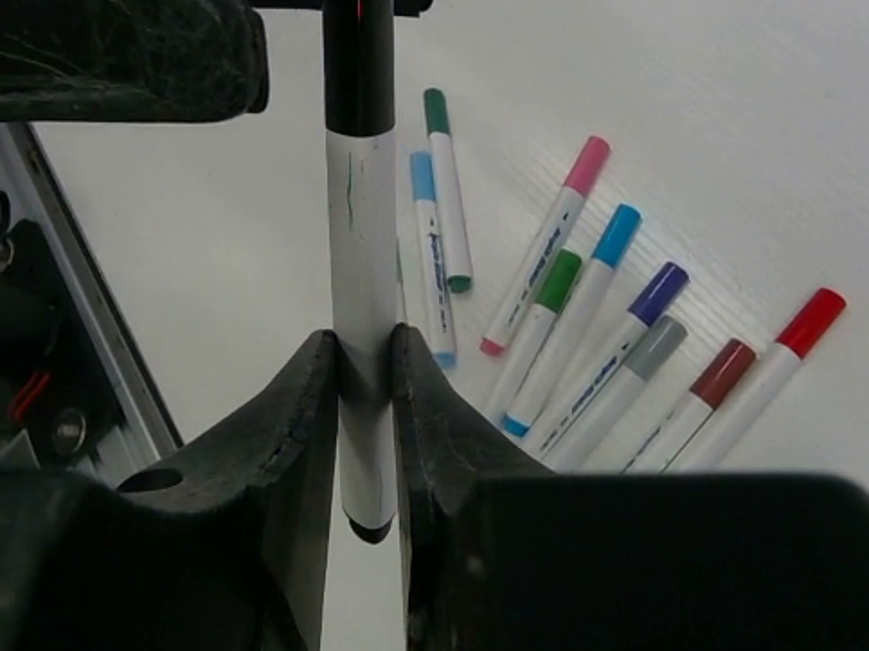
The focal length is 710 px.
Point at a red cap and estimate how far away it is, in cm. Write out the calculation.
Location: (823, 310)
Edge pixels: (790, 348), (836, 292)
Apparent span = √((836 - 790)² + (348 - 292)²) = 72 px
True span ≈ 2.9 cm
Distance from the camera = focal length × true span / apparent span = 710 × 2.9 / 72 = 28.6 cm
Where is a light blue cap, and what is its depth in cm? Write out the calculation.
Location: (623, 227)
Edge pixels: (604, 262), (633, 208)
Apparent span = √((633 - 604)² + (262 - 208)²) = 61 px
True span ≈ 3.0 cm
Distance from the camera = focal length × true span / apparent span = 710 × 3.0 / 61 = 34.9 cm
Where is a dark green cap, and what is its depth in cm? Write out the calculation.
Location: (562, 274)
Edge pixels: (547, 307), (572, 251)
Apparent span = √((572 - 547)² + (307 - 251)²) = 61 px
True span ≈ 3.0 cm
Distance from the camera = focal length × true span / apparent span = 710 × 3.0 / 61 = 34.9 cm
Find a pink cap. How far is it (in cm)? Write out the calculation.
Location: (594, 155)
Edge pixels: (575, 189), (602, 139)
Apparent span = √((602 - 575)² + (189 - 139)²) = 57 px
True span ≈ 2.9 cm
Distance from the camera = focal length × true span / apparent span = 710 × 2.9 / 57 = 36.1 cm
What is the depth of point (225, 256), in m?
0.452
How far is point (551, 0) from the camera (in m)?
0.398
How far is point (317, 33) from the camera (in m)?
0.470
